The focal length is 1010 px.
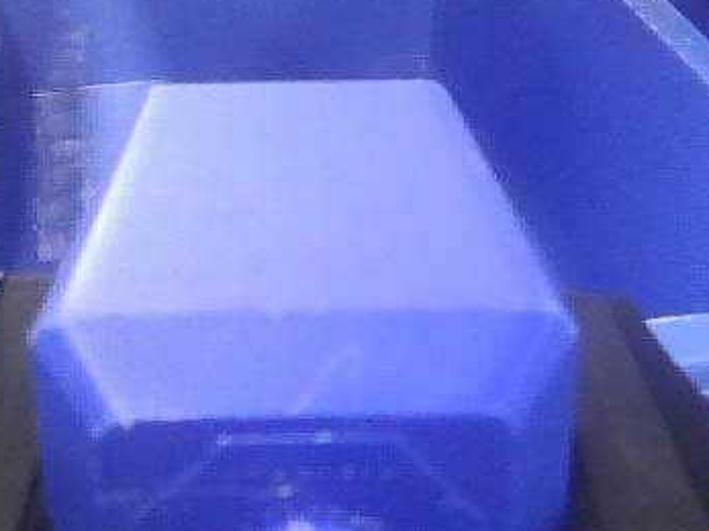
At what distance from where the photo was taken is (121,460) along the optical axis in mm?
72

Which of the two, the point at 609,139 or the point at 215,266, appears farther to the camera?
the point at 609,139

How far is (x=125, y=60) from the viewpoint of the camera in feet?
2.252

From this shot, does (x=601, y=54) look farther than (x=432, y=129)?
Yes

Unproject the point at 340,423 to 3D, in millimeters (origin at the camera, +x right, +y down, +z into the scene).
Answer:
(-1, 11, 72)

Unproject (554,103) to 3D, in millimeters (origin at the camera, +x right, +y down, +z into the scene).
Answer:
(106, -86, 536)

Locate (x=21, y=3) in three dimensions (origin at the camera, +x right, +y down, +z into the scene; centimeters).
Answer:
(-22.3, -17.5, 64.5)

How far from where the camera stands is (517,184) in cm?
59.3

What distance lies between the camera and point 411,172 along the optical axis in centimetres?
9.7

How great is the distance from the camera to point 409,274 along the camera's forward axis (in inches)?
3.24

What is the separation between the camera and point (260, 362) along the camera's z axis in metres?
0.074

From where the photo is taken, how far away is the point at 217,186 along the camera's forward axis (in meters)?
0.095

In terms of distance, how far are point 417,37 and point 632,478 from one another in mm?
657

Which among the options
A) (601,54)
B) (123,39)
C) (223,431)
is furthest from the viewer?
(123,39)

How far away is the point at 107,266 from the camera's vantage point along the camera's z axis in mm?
82

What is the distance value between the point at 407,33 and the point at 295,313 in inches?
26.03

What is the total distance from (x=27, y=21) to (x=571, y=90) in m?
0.367

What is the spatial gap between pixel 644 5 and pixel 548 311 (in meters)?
0.405

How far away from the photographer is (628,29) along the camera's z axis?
1.489 ft

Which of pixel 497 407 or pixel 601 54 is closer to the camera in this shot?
pixel 497 407

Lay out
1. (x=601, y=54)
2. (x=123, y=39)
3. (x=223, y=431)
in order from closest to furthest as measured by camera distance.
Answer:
(x=223, y=431) → (x=601, y=54) → (x=123, y=39)

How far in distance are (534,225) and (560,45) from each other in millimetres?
106
